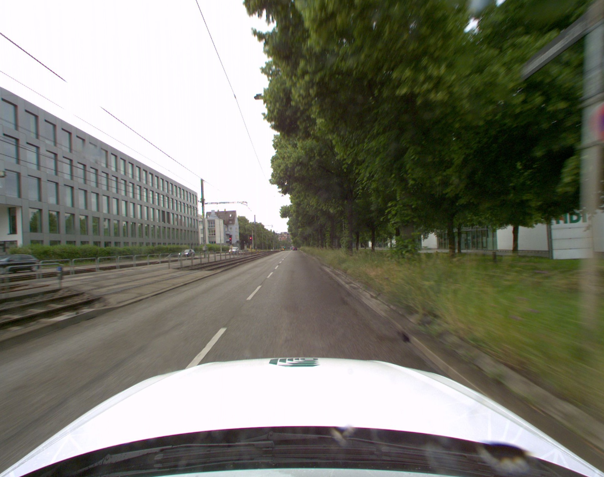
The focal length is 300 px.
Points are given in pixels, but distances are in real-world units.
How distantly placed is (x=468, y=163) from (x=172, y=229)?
2709 inches

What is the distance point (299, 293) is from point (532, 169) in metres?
8.76

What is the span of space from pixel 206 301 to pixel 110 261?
34871 mm

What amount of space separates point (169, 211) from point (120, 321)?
68.1 m

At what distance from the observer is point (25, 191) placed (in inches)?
1213

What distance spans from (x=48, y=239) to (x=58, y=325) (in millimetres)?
37511

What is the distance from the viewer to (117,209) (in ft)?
157

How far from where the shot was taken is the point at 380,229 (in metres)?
44.6

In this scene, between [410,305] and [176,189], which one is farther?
[176,189]

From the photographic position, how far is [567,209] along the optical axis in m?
12.6

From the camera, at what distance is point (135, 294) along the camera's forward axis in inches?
360

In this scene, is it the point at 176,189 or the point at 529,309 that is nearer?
the point at 529,309

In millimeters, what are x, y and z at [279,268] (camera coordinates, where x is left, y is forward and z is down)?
(1620, 20830, 2057)

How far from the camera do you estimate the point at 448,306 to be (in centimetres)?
467

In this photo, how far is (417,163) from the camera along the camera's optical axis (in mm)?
8340

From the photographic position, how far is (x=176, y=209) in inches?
2865

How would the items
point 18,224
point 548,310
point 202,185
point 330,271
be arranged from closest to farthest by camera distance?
point 548,310, point 330,271, point 18,224, point 202,185

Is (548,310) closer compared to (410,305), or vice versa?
(548,310)

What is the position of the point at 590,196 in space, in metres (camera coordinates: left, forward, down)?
(-8.09, 8.80, -1.16)

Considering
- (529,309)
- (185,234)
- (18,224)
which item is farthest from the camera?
(185,234)

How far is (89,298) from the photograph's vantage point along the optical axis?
8838 millimetres

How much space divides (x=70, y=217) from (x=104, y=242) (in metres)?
6.75

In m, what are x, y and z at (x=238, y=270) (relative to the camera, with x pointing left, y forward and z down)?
(4.37, 19.98, 2.13)
